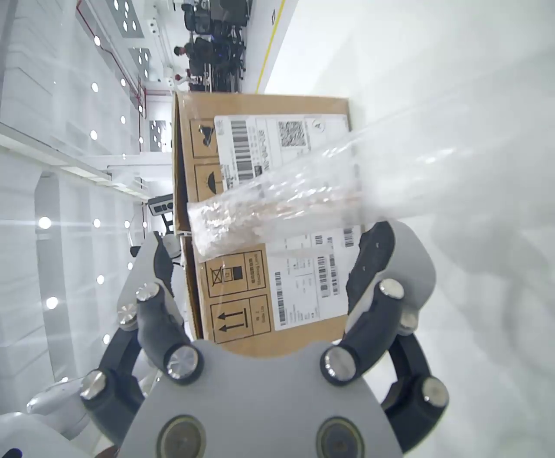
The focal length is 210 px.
The range from the camera to point (x=348, y=35) is 18.2 cm.
Relative to the camera, point (x=324, y=328) sits at a depth of 17.6 cm.
The vector from point (x=238, y=51) to point (x=166, y=101) has a length of 314.6 cm.
